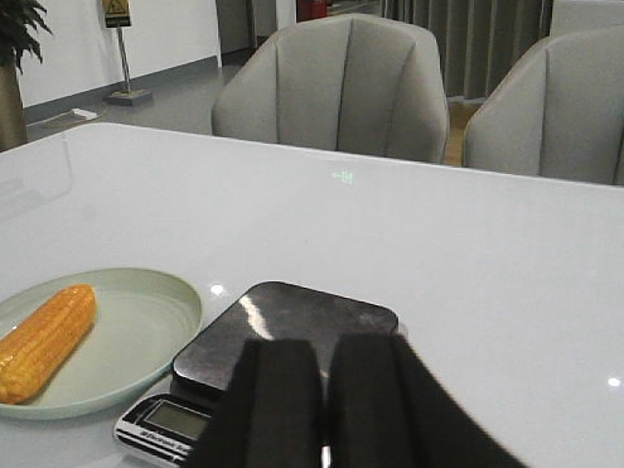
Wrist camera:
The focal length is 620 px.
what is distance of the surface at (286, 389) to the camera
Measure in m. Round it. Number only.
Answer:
0.10
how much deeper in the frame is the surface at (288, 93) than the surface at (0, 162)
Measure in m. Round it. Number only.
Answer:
0.28
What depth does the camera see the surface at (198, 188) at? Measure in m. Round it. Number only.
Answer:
0.87
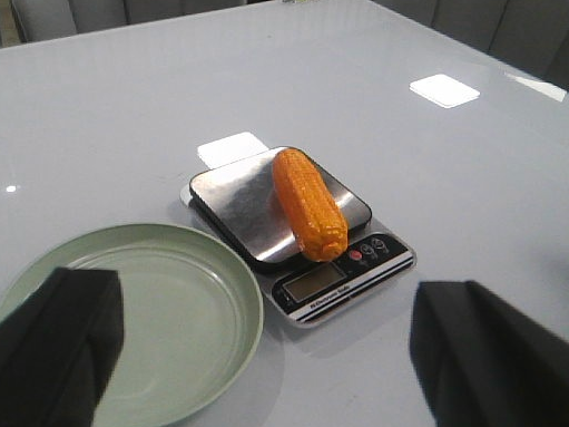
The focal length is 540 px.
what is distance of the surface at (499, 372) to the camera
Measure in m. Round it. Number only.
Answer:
0.08
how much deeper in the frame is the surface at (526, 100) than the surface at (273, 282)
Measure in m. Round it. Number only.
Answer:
0.35
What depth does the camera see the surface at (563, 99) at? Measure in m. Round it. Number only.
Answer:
0.82
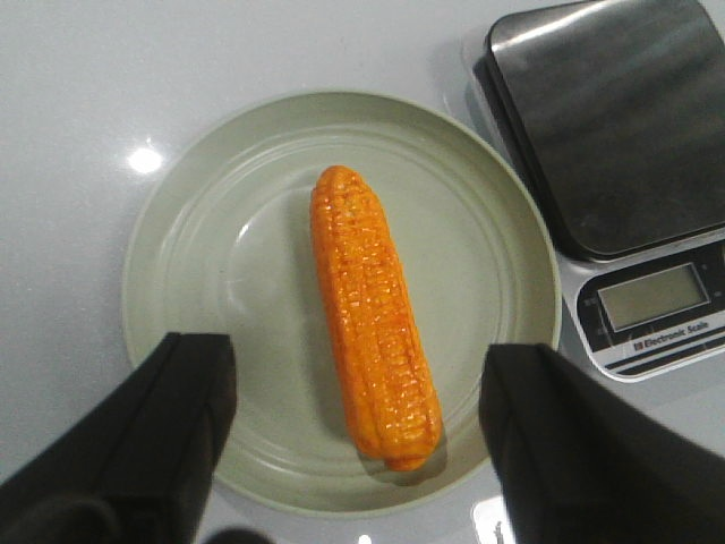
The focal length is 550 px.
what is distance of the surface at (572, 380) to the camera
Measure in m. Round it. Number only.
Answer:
0.09
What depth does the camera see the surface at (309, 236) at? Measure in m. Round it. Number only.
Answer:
0.28
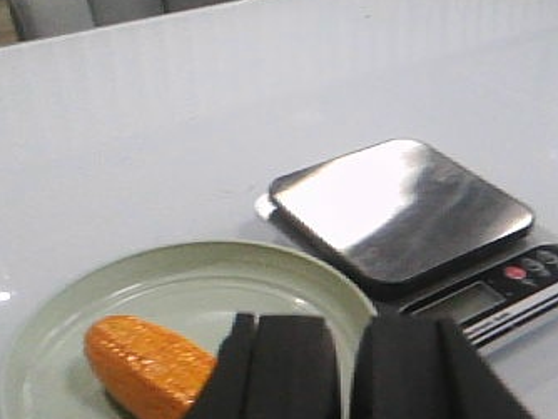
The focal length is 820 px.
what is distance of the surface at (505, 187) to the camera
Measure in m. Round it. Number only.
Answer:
0.62
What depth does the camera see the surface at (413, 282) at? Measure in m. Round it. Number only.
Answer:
0.47
